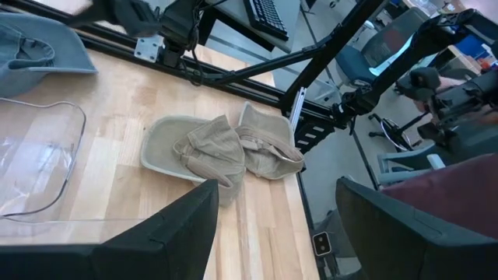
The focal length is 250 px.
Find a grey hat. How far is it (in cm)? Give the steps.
Pixel: (192, 150)
Edges: (153, 125), (244, 171)
Size in the image = √((244 − 153)² + (171 − 125)²) = 102 px
True size ≈ 21.5 cm
Depth = focal length × true size ÷ size in the image = 250 × 21.5 ÷ 102 = 52.7 cm
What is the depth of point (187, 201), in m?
0.084
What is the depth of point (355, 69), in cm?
233.5
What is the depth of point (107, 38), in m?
0.608
